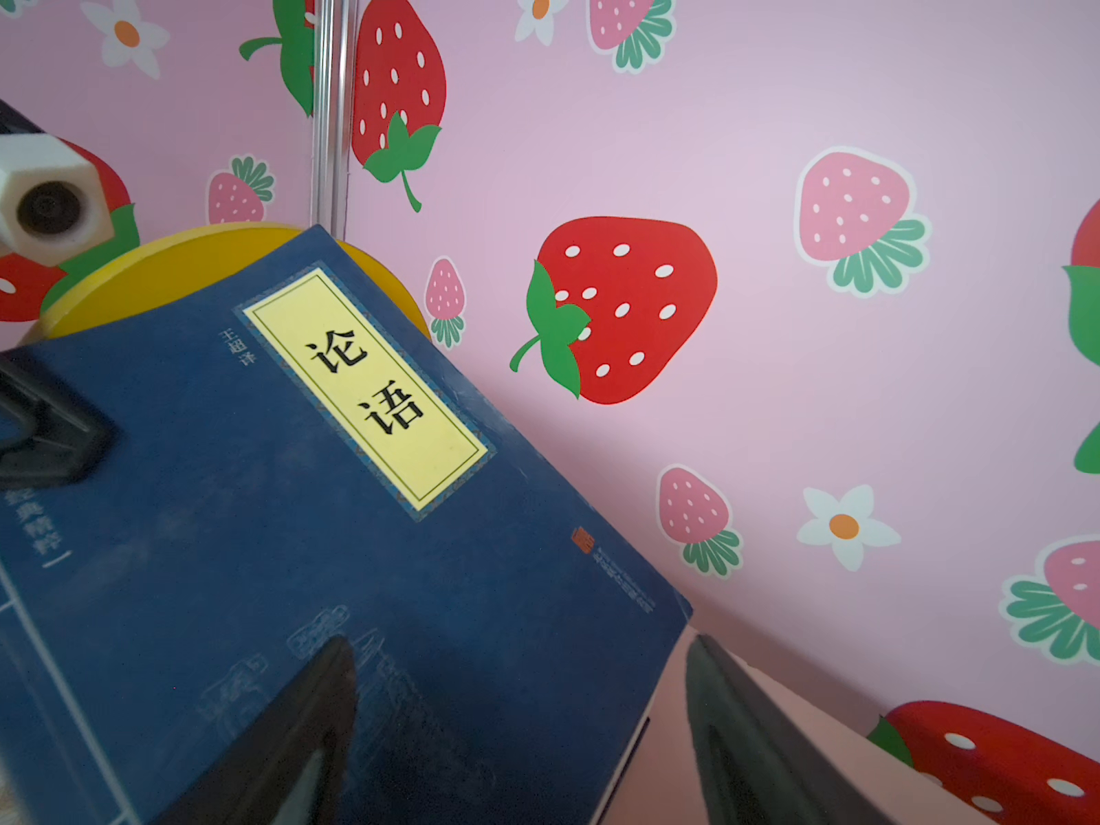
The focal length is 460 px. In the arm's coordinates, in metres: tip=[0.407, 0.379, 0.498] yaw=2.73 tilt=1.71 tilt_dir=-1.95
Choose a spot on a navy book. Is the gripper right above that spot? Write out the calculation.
Navy book: pixel (315, 493)
Spot straight below the gripper: (478, 813)
Offset right in the image ≈ -0.061 m
Offset up in the image ≈ 0.050 m
Image right, in the arm's axes = (cos(yaw), sin(yaw)) = (cos(2.73), sin(2.73)) = (-0.916, 0.400)
Image up, in the arm's axes = (-sin(yaw), cos(yaw)) = (-0.400, -0.916)
Move = offset right × image right + offset up × image up = -0.061 × (-0.916, 0.400) + 0.050 × (-0.400, -0.916) = (0.036, -0.070) m
Target = tip + move = (0.407, 0.379) + (0.036, -0.070) = (0.443, 0.309) m
Length of the move = √(0.036² + (-0.070)²) = 0.079 m
Lined up (within 0.02 m)? 0.079 ≥ 0.02, so no
